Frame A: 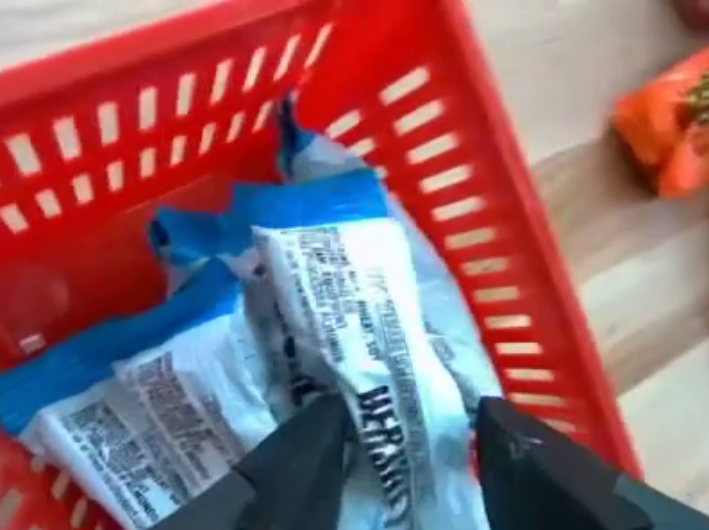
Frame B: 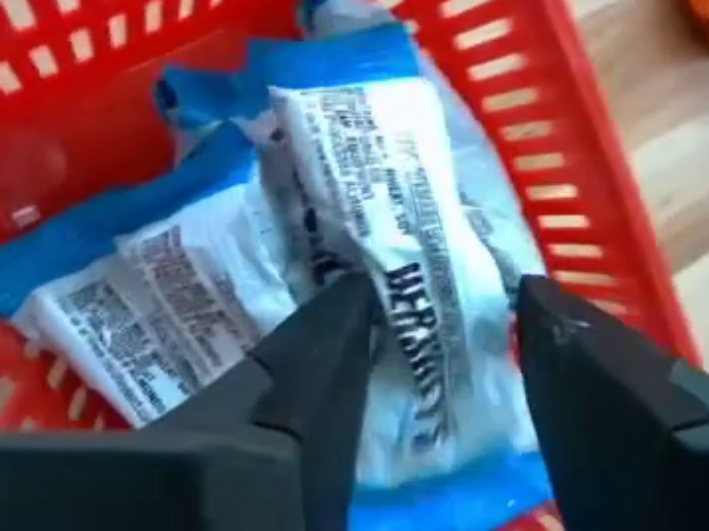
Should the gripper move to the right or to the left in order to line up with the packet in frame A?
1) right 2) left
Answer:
2
